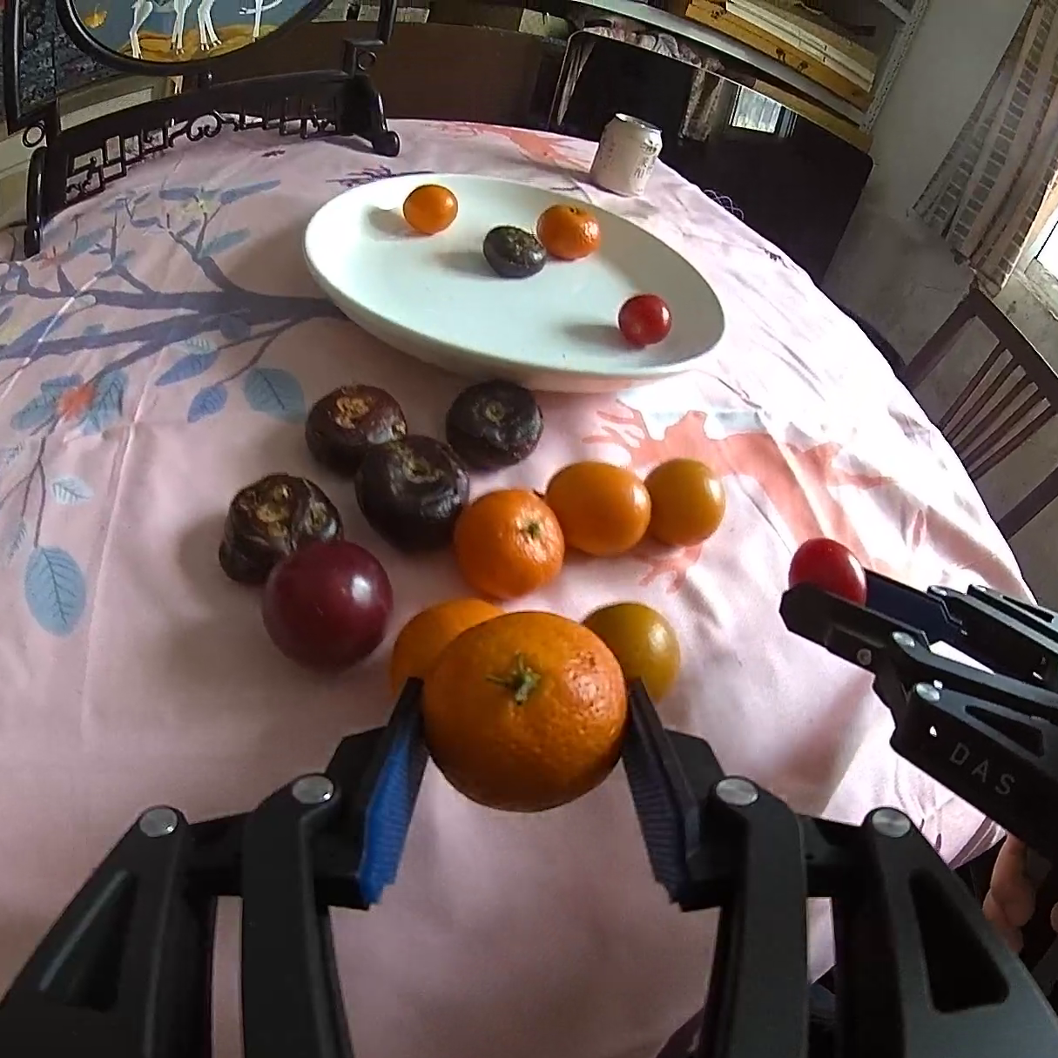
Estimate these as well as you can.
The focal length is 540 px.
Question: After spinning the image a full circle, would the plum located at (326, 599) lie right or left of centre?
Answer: Left

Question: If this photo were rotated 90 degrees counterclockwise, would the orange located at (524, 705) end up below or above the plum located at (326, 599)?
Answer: Above

